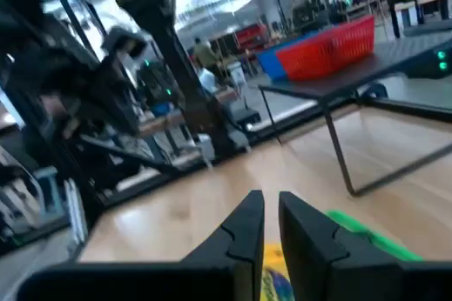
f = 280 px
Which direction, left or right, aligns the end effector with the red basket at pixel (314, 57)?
right
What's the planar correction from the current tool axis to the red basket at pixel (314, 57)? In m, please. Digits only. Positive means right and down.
(0.094, -0.044)
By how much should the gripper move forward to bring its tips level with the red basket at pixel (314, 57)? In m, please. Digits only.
0.371
